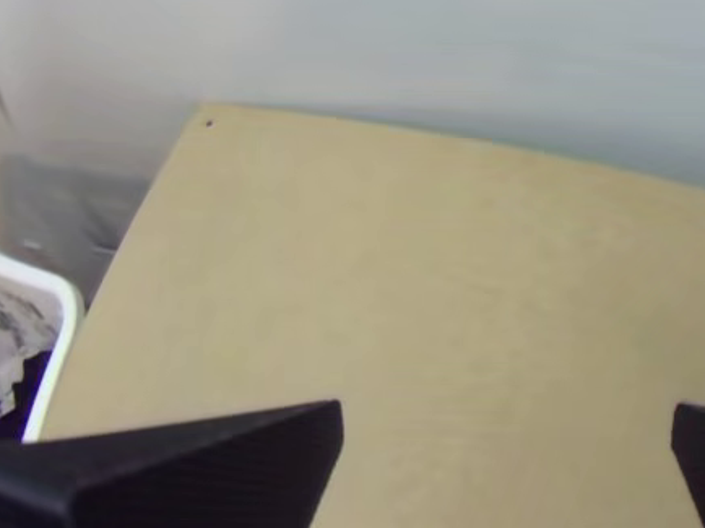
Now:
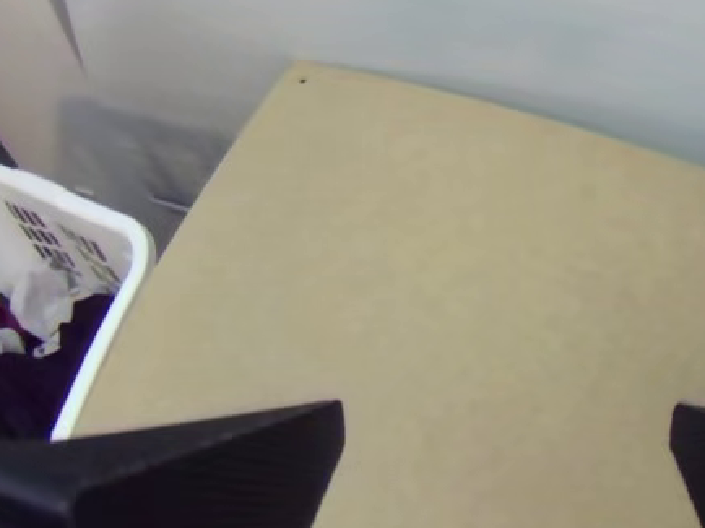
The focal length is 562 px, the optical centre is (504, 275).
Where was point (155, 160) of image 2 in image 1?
[90, 209]
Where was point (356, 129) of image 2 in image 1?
[262, 166]
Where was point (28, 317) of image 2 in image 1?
out of view
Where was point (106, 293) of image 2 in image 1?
[49, 348]
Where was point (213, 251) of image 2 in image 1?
[135, 301]
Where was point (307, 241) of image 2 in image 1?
[220, 283]
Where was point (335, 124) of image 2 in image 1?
[242, 163]
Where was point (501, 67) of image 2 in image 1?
[398, 88]
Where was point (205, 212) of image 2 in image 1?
[125, 263]
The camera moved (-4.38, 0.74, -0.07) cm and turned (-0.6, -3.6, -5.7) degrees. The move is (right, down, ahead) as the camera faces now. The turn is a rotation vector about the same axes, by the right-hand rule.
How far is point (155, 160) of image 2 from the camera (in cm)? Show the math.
In image 1: (90, 209)
Lens distortion: too large to triangulate
Depth ≈ 73.4 cm
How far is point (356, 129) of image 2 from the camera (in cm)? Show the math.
In image 1: (262, 166)
Lens distortion: too large to triangulate
Depth ≈ 46.4 cm
